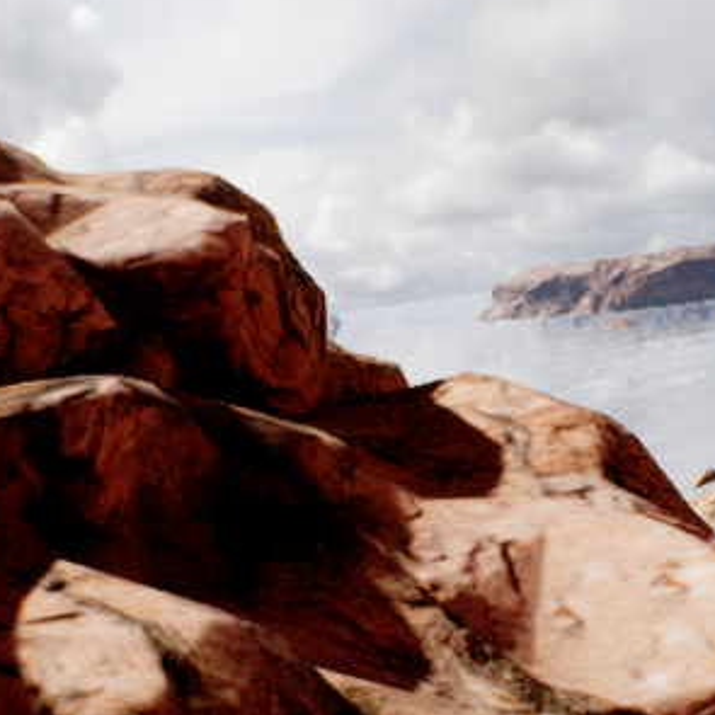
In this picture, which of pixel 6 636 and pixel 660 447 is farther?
pixel 660 447

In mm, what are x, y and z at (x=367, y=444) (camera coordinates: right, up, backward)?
(274, -2227, -19025)

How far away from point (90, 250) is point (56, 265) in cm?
312

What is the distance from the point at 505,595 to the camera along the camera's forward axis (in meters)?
14.3

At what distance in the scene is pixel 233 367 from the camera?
69.3 ft

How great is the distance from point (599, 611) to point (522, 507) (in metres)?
3.59

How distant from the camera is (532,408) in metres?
21.6

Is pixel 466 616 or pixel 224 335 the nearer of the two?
pixel 466 616

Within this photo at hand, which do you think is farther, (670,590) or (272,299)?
(272,299)

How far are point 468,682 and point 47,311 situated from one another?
1101 cm

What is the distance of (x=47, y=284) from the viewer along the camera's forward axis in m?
16.6

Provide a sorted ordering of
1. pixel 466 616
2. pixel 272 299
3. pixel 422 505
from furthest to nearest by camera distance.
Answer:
pixel 272 299, pixel 422 505, pixel 466 616

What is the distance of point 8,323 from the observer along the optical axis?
15.7 m

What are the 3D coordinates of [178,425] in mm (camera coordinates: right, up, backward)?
(-3060, -1255, -13586)

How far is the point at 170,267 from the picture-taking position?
64.7 feet

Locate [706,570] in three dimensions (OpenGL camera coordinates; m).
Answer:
(6.79, -4.12, -14.20)

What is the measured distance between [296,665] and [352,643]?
2621mm

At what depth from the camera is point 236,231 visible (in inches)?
842

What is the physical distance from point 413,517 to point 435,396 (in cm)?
822

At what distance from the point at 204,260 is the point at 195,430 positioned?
7.01m

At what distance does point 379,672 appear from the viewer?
10.9 m

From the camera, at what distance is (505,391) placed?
23.2 m

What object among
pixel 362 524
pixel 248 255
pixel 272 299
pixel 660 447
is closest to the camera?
pixel 362 524
